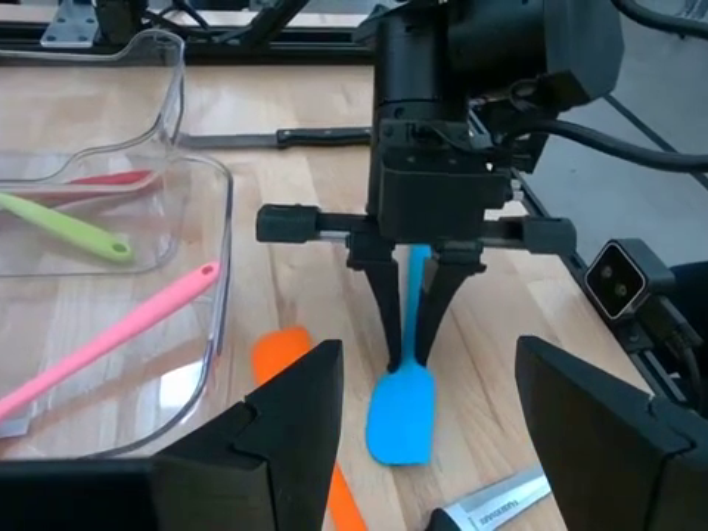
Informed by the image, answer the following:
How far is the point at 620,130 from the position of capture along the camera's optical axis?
7.908 ft

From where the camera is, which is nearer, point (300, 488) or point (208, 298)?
point (300, 488)

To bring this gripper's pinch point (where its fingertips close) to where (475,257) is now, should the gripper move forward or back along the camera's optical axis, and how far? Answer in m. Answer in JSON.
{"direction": "forward", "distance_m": 0.156}

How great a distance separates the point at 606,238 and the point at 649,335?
5.441 ft

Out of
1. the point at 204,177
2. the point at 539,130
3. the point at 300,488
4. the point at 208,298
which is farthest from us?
the point at 204,177

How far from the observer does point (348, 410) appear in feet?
0.942

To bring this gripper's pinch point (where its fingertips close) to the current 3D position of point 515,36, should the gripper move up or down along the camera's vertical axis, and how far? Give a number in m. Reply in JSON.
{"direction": "up", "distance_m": 0.129}

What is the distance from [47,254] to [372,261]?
0.246 m

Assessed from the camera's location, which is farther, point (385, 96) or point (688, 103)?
point (688, 103)

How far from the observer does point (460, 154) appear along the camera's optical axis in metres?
0.247

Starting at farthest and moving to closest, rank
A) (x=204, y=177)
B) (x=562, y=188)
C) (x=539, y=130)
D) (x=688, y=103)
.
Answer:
(x=688, y=103)
(x=562, y=188)
(x=204, y=177)
(x=539, y=130)

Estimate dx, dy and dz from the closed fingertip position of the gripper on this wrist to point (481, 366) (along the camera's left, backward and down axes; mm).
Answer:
(-70, -208, 48)

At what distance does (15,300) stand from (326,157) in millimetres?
279

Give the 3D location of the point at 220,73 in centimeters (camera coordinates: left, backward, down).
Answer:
(15.8, -58.0, -23.0)

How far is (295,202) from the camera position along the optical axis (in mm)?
421

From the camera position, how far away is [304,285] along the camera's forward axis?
35.4 centimetres

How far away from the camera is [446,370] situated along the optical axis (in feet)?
1.021

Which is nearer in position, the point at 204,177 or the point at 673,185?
the point at 204,177

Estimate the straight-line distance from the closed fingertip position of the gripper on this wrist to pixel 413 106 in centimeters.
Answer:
18.4

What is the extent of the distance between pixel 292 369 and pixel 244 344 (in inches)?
9.30

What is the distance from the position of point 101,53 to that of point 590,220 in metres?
1.788

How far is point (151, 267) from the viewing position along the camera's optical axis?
354 mm

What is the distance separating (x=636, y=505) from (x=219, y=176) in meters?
0.425

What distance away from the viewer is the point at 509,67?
231 mm

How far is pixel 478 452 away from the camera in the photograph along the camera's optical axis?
27.4 cm

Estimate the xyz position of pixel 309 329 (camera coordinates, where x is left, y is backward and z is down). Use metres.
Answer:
(0.030, -0.326, 0.044)

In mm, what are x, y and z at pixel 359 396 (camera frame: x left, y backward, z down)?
(-4, -294, 81)
